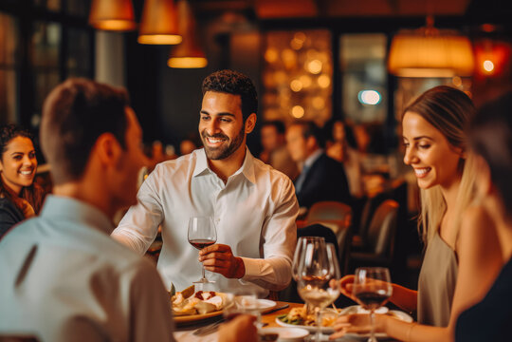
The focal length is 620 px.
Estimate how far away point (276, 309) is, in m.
2.082
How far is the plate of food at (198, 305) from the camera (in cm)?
194.2
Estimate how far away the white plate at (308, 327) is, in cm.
180.9
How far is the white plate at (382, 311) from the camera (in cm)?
194.0
